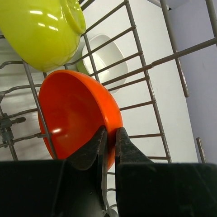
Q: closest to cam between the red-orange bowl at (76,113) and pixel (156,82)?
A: The red-orange bowl at (76,113) is nearer the lens.
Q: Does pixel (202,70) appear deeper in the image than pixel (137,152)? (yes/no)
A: yes
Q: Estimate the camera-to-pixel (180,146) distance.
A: Depth: 589 mm.
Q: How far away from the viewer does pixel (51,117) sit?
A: 217 mm from the camera.
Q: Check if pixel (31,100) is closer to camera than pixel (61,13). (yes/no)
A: no
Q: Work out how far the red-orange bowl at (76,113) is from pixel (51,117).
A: approx 30 mm
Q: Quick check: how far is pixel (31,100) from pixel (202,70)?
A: Around 636 mm, point to point.
